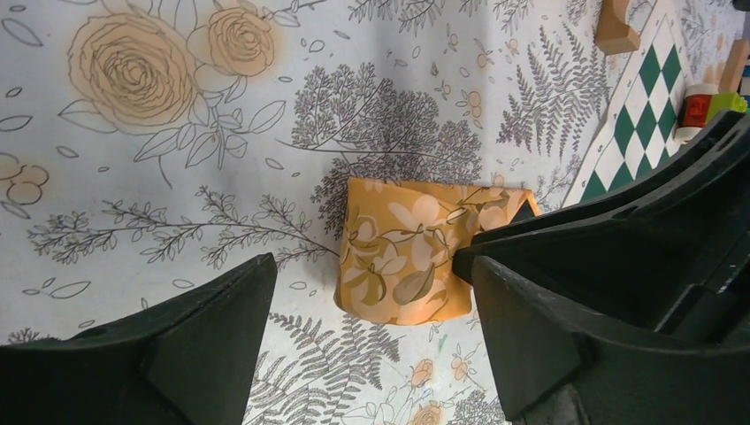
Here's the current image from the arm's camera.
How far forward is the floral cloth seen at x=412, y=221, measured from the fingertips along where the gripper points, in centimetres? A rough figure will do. 2 centimetres
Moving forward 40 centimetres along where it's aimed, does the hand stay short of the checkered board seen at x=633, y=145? No
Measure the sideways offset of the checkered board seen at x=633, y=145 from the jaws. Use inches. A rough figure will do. Right 10 inches
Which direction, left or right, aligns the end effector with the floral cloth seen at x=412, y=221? Right
